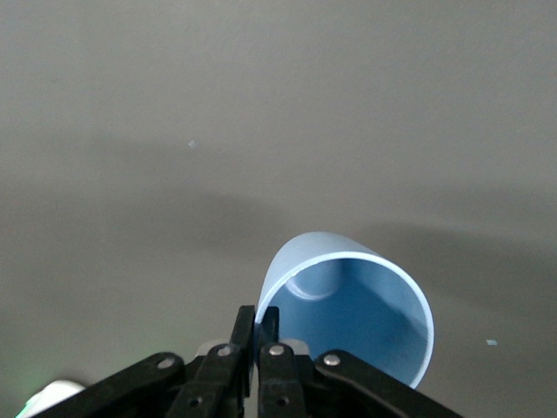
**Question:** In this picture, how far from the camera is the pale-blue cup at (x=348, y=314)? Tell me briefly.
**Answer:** About 23.3 cm.

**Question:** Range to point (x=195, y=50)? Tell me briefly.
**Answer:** I'd estimate 35.5 cm.

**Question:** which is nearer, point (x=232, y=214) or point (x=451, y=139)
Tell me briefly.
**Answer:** Point (x=451, y=139) is in front.

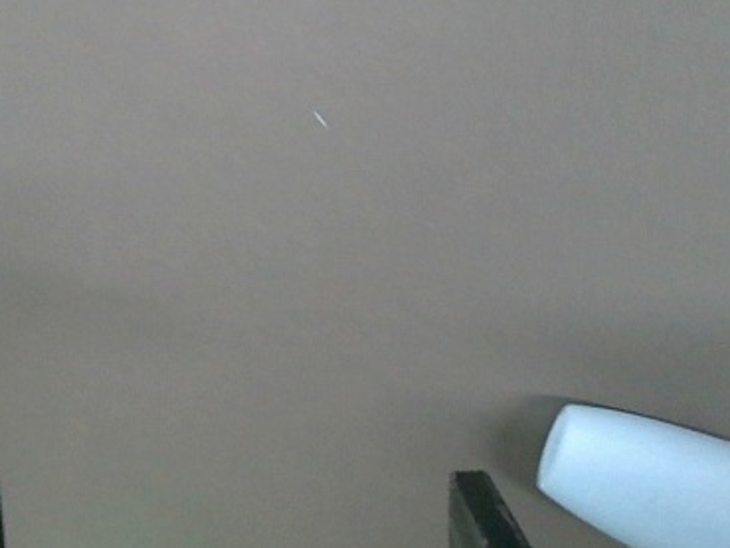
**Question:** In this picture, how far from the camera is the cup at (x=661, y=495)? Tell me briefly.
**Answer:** About 41.9 cm.

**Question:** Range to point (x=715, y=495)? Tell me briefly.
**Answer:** I'd estimate 41.4 cm.

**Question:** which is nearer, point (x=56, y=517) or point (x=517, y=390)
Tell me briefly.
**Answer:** Point (x=517, y=390) is in front.

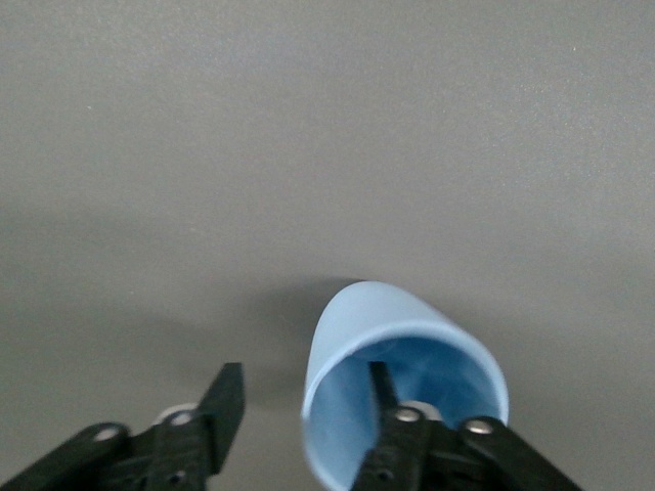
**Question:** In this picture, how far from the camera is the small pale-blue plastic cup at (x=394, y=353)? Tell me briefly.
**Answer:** About 22.7 cm.

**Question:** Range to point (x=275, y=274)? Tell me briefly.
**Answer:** I'd estimate 24.2 cm.

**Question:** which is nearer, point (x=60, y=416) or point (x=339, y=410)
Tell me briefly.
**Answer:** Point (x=339, y=410) is in front.

